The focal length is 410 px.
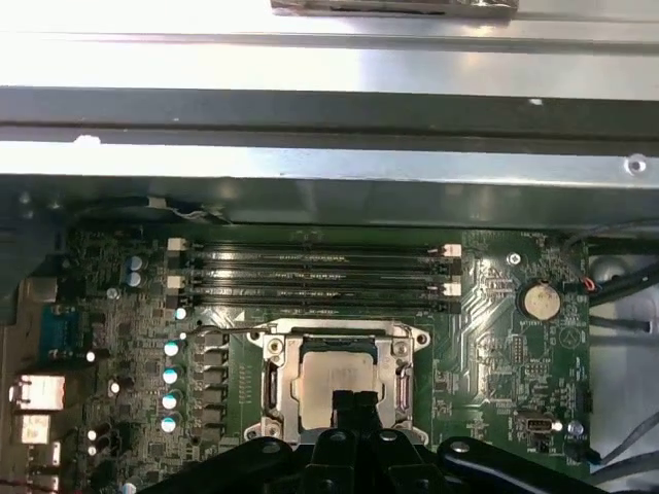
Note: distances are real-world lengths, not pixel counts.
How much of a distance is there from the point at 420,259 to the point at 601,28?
20.1 cm

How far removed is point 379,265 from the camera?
231mm

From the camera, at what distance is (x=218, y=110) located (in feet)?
0.276

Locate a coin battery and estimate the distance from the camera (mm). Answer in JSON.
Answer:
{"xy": [538, 301], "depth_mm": 225}

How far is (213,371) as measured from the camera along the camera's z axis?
0.224m

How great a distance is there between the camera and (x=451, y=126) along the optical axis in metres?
0.084

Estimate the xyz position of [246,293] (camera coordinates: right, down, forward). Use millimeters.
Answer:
(-45, 24, 231)

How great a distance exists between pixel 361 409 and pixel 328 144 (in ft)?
0.316

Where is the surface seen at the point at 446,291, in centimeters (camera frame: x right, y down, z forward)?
(6.3, 2.1, 21.5)

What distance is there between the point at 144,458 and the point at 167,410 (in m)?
0.030

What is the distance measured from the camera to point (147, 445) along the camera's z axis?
227 millimetres

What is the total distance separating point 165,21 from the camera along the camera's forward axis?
26.4cm

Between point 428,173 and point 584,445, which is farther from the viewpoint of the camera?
point 584,445

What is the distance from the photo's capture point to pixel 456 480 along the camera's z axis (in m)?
0.103

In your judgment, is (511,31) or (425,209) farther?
(511,31)

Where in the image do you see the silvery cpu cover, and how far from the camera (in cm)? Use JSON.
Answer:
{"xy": [338, 375], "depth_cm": 22.1}

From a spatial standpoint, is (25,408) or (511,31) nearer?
(25,408)

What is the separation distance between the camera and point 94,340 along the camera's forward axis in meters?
0.230

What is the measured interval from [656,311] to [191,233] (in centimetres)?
28.3
